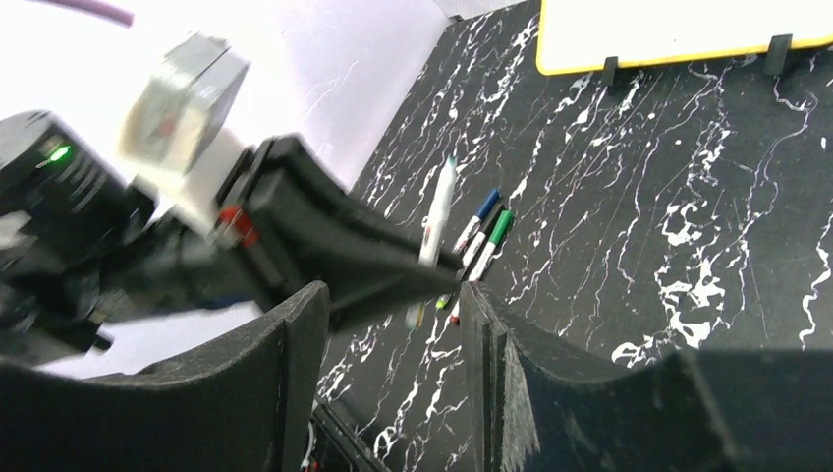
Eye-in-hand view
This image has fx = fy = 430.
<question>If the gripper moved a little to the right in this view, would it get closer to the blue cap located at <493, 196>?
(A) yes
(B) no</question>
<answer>A</answer>
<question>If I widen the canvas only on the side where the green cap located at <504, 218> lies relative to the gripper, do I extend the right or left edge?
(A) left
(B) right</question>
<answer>B</answer>
